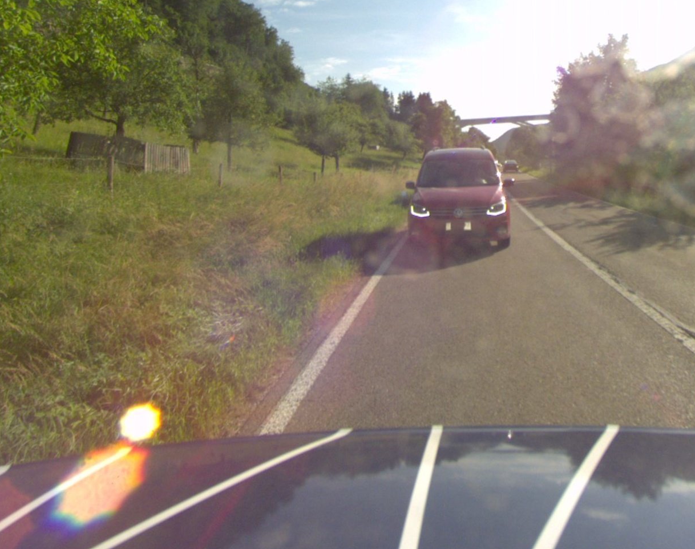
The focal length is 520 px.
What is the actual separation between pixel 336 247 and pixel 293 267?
1988 millimetres

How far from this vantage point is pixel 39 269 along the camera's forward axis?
6.46m

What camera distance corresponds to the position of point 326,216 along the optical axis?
495 inches

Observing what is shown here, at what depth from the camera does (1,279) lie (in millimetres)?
6036

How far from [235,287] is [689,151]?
14379 mm

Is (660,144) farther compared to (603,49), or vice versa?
(603,49)

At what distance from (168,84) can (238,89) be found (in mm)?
8072

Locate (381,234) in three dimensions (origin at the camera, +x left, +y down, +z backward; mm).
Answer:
(-808, -874, -11271)

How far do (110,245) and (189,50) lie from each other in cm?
2890

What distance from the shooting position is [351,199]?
48.8ft

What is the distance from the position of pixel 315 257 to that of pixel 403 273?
1.69 meters

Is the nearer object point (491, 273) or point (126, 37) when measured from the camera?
point (491, 273)

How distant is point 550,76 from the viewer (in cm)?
2826

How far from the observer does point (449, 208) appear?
8344 millimetres

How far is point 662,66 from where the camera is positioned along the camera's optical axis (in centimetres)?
2567

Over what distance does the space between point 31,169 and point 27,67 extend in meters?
5.49

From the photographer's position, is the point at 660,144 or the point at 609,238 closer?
the point at 609,238

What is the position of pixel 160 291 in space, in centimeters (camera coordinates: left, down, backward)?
(207, 13, -665)

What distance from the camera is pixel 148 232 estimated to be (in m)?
8.29

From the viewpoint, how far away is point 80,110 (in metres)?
13.9

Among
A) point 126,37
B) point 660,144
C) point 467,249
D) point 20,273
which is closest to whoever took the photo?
point 20,273

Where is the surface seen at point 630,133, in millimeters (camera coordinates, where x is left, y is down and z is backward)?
(-12158, -5822, -19830)

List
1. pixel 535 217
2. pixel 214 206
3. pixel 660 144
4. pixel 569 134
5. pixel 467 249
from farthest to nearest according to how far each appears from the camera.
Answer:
pixel 569 134 → pixel 660 144 → pixel 535 217 → pixel 214 206 → pixel 467 249
